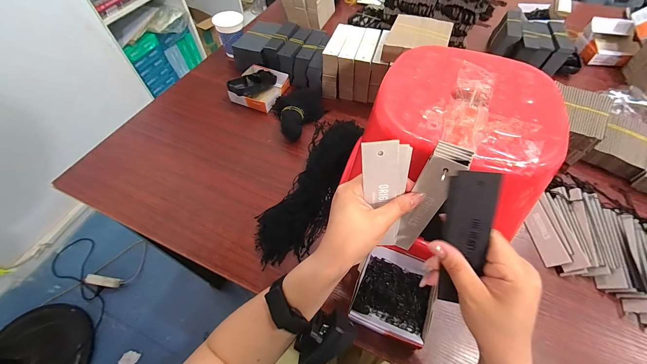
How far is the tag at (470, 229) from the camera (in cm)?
22.2
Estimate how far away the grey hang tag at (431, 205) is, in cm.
27.6
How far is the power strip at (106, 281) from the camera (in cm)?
110.2
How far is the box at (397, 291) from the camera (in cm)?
37.8
